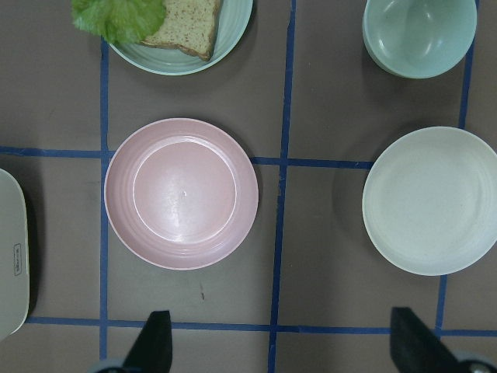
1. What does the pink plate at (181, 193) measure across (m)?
0.205
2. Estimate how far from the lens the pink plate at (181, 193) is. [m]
0.499
